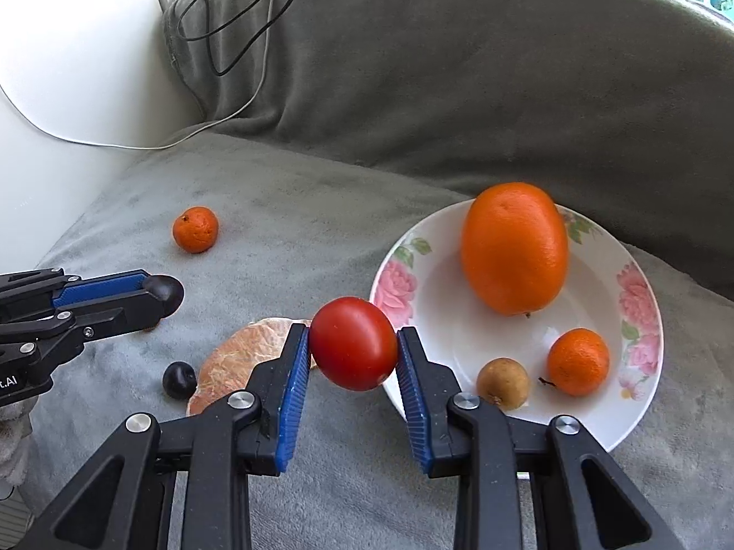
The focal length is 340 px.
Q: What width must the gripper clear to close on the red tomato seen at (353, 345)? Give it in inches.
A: About 1.1 inches across.
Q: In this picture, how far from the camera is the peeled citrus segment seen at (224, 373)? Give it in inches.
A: I'd estimate 7.0 inches.
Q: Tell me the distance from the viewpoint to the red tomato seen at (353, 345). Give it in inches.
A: Its depth is about 4.1 inches.
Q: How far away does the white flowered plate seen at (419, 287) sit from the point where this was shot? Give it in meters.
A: That's 0.203 meters.
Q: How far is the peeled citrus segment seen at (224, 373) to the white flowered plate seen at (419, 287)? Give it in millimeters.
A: Somewhere around 125 millimeters.
